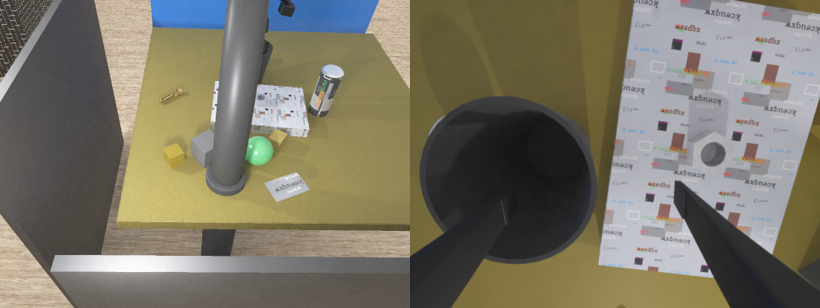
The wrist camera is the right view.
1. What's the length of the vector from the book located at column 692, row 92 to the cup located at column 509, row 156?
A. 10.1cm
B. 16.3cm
B.
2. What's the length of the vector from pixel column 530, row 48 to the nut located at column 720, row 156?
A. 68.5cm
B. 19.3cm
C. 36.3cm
B.
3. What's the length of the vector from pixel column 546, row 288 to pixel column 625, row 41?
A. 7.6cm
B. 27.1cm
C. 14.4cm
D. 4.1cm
B.
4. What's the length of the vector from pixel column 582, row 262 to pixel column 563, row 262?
2.1cm.
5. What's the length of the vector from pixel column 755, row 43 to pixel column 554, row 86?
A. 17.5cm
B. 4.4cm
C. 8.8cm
A.
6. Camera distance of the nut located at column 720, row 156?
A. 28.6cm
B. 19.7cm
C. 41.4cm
B.
